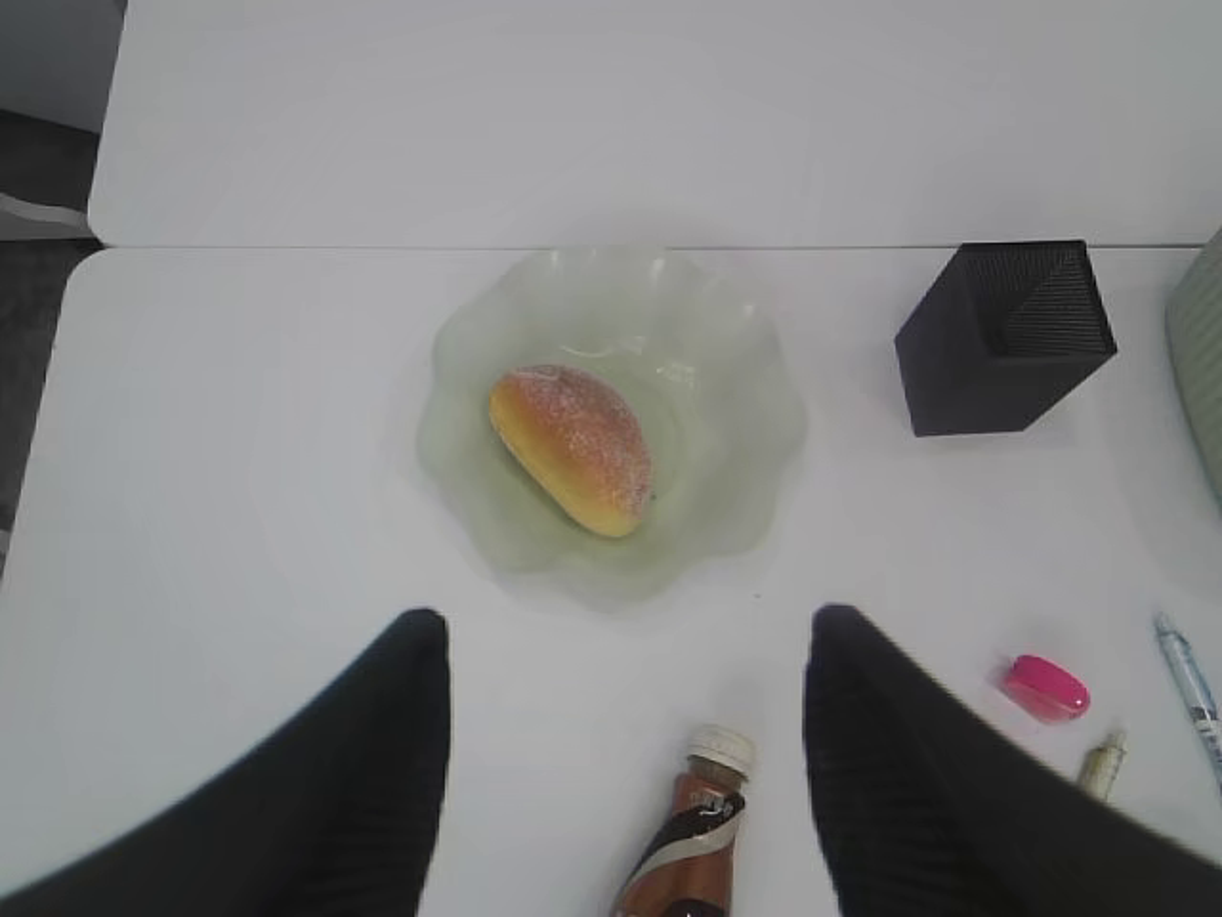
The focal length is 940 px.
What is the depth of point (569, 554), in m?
0.539
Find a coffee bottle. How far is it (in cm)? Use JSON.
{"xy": [680, 877], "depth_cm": 44.3}
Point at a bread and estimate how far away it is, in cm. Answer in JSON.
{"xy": [566, 425], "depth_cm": 51.1}
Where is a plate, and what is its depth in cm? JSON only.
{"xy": [642, 319], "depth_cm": 58.9}
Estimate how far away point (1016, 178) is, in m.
0.677
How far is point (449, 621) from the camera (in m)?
0.533
